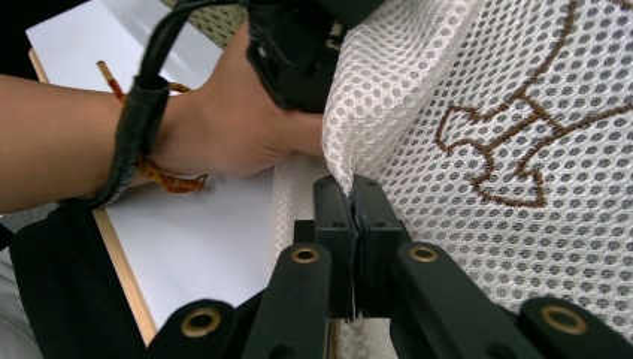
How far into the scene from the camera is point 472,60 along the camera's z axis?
148mm

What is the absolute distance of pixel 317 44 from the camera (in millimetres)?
125

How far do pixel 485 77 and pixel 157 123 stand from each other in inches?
6.57

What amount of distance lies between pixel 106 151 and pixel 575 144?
24.6 cm

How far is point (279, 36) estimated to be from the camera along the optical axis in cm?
12.3

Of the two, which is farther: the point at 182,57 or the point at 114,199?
the point at 182,57

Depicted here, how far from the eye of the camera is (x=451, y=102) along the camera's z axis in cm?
15.0

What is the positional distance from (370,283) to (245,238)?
0.509ft

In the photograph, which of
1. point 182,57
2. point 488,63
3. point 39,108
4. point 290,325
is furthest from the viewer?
point 182,57

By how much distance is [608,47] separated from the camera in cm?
12.1

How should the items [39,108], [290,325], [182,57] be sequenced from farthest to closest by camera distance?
1. [182,57]
2. [39,108]
3. [290,325]

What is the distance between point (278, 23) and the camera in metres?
0.123

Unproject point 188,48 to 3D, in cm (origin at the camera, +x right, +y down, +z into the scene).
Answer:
(-13.4, -13.8, 34.1)

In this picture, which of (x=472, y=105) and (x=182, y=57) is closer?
(x=472, y=105)

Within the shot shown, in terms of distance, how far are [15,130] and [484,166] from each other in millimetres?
262

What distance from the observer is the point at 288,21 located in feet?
0.402

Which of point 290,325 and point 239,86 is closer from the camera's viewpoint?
point 290,325

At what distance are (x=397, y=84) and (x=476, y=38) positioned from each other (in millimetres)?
66

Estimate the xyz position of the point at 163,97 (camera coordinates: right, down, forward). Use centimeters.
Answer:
(-7.7, -4.1, 16.4)

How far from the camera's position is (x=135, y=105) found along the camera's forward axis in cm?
16.4

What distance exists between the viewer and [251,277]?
0.204 m

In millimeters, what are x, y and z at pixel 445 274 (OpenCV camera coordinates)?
(25, 18, 62)
